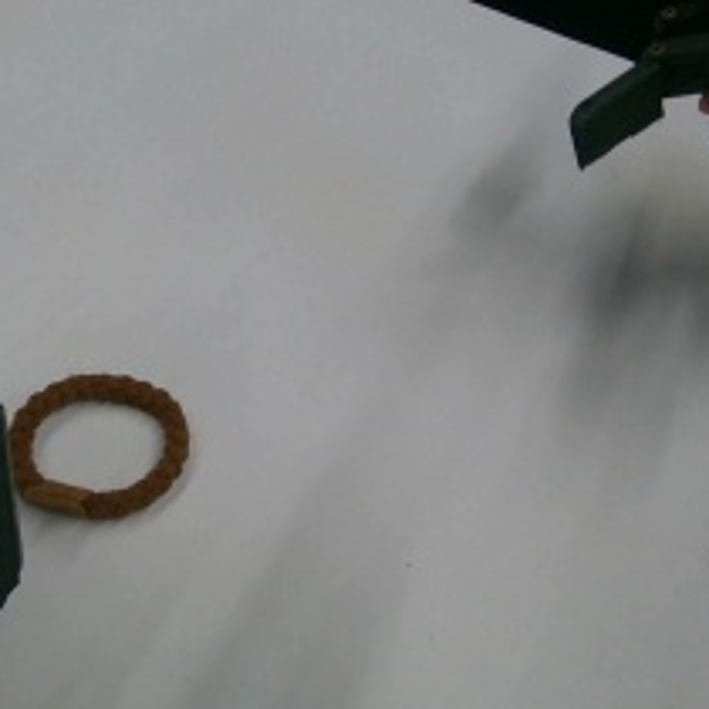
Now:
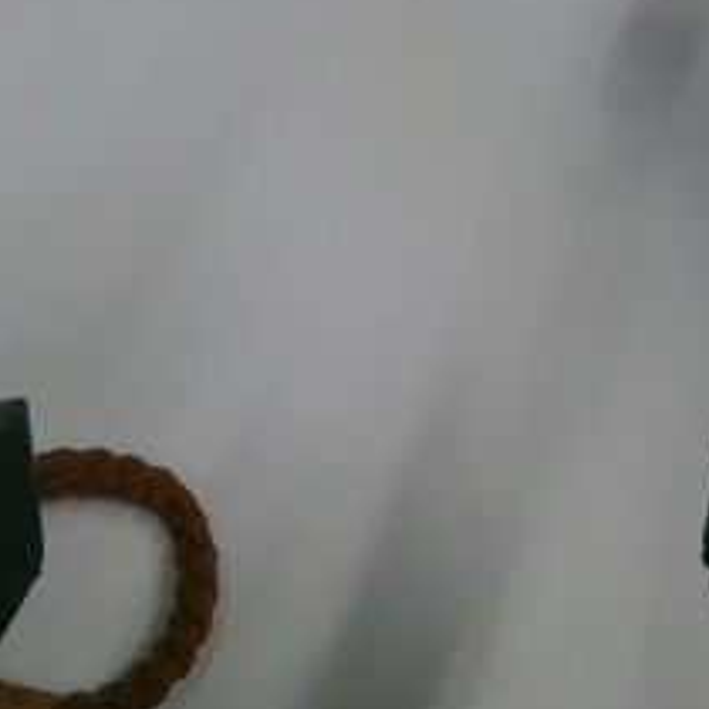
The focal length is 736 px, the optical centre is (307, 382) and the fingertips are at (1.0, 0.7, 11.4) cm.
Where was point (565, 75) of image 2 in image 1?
[430, 209]
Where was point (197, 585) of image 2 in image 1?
[177, 444]
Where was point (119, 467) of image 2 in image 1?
[136, 386]
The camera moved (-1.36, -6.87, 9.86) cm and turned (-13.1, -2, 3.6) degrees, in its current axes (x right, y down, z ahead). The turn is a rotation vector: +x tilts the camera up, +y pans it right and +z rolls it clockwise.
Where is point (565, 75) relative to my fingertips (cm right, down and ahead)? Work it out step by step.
In image 1: (430, 209)
Lens distortion: small
Corrected for the turn = (430, 209) rotated by (13.1, 2, -3.6) degrees = (451, 7)
Shift in x = 451 - 565 = -114 px
Pixels from centre = 451 - 307 = 144 px
Depth = (focal length * move right - pixels from centre * move ahead) / shift = (736 * (-1.36) - 144 * 9.86) / (-114) = (-1000.96 - 1419.84) / (-114) = -2420.8 / (-114) = 21.2 cm
Right of the camera = (x - centre x) * depth / focal length = (565 - 307) * 21.2 / 736 = 7.4 cm
Down from the camera = (y - centre y) * depth / focal length = (75 - 382) * 21.2 / 736 = -8.8 cm
Offset = (right, down, depth) - fingertips = (7.4, -8.8, 21.2) - (1.0, 0.7, 11.4) = (6.4, -9.5, 9.8) cm
Between the fingers? no
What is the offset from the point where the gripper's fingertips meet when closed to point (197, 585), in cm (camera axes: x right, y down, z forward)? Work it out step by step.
In image 1: (177, 444)
Lens distortion: small
Corrected for the turn = (177, 444) rotated by (13.1, 2, -3.6) degrees = (202, 282)
Shift in y = 282 - 585 = -303 px
Pixels from centre = 282 - 382 = -100 px
Depth = (focal length * move down - pixels from centre * move ahead) / shift = (736 * (-6.87) - (-100) * 9.86) / (-303) = (-5056.32 - (-986)) / (-303) = -4070.32 / (-303) = 13.4 cm
Right of the camera = (x - centre x) * depth / focal length = (197 - 307) * 13.4 / 736 = -2.0 cm
Down from the camera = (y - centre y) * depth / focal length = (585 - 382) * 13.4 / 736 = 3.7 cm
Offset = (right, down, depth) - fingertips = (-2.0, 3.7, 13.4) - (1.0, 0.7, 11.4) = (-3.0, 3.0, 2.0) cm
Between the fingers? no
